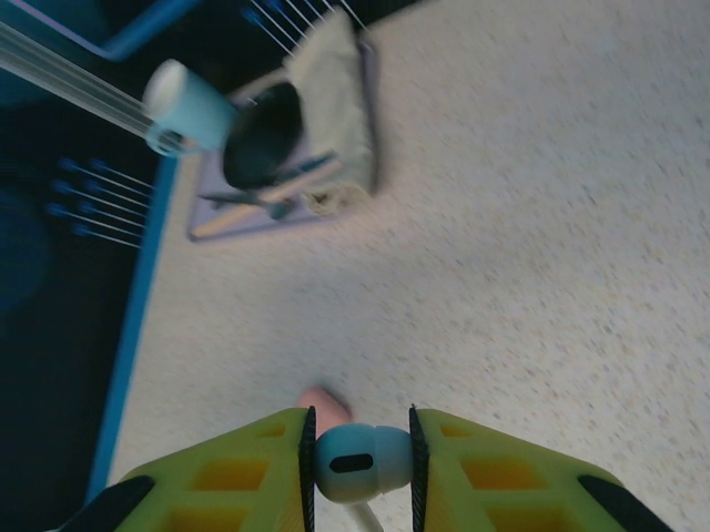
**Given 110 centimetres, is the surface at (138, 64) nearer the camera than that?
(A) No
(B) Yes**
(B) Yes

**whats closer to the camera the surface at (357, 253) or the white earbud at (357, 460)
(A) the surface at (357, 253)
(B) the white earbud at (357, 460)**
(B) the white earbud at (357, 460)

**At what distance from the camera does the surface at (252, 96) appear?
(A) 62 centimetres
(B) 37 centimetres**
(A) 62 centimetres

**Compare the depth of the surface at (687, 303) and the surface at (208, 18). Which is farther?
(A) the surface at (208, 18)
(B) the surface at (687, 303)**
(A) the surface at (208, 18)

